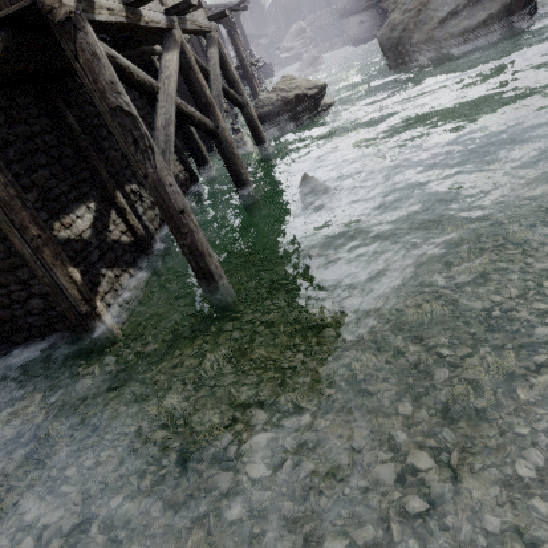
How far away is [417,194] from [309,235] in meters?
2.35

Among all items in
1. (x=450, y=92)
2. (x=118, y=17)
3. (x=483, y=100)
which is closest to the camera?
(x=118, y=17)

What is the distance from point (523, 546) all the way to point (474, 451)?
82cm

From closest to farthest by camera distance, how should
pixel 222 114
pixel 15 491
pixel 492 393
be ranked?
pixel 492 393 < pixel 15 491 < pixel 222 114

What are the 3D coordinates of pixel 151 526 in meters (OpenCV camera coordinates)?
(-1.17, 2.43, 3.95)

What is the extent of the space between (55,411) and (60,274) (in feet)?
7.24

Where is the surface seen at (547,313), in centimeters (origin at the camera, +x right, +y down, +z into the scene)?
(302, 45, 455)

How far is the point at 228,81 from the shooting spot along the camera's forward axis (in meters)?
14.5

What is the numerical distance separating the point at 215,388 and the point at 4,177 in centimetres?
446

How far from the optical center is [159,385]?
596cm

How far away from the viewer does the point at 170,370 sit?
620 cm

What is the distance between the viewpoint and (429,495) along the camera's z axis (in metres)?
3.25

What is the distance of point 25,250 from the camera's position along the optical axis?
22.4ft

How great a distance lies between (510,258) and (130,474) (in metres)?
5.55

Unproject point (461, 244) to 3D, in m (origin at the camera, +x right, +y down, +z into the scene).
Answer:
(2.90, -0.43, 6.50)

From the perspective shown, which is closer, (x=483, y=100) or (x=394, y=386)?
(x=394, y=386)

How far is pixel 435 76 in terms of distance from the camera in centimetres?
1805

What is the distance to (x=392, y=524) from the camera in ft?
10.3

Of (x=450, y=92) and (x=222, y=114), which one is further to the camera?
(x=450, y=92)

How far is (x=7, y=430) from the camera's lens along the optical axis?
20.1 feet

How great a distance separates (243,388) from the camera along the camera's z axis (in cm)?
531

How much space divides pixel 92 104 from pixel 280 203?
4.81m

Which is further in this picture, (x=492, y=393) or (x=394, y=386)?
(x=394, y=386)
